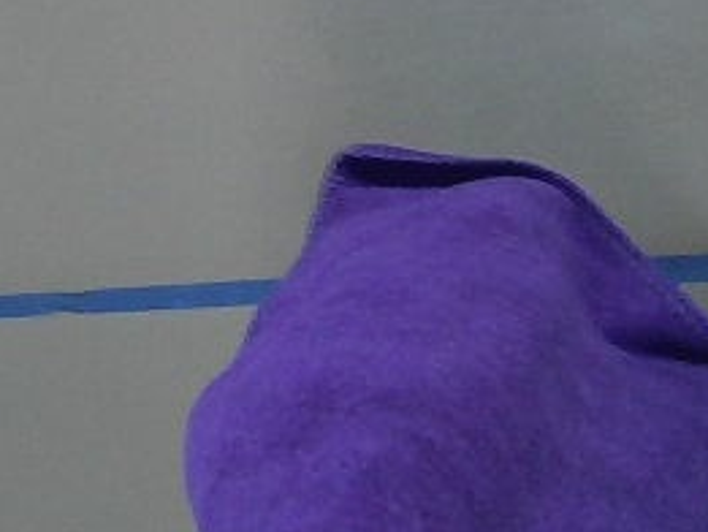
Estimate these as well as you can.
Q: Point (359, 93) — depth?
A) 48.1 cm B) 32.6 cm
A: A)
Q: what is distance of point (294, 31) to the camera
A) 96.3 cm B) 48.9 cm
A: B)
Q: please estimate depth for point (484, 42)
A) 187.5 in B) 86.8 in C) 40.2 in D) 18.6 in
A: D)
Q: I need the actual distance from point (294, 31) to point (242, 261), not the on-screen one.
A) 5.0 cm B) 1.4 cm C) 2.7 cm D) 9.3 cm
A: D)
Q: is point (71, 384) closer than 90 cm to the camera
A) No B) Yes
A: B)
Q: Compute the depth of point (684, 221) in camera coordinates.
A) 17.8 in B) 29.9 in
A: A)
